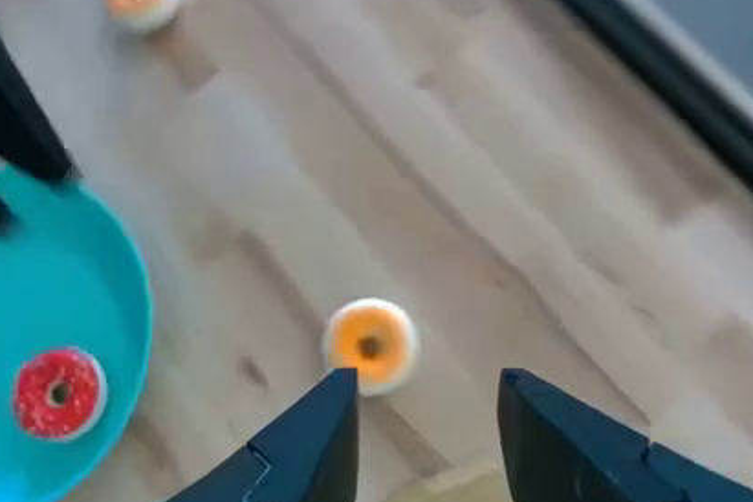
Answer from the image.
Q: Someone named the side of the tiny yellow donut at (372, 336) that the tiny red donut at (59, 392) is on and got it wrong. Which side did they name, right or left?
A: right
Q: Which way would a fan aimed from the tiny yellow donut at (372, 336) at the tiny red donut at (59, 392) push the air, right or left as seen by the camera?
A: left
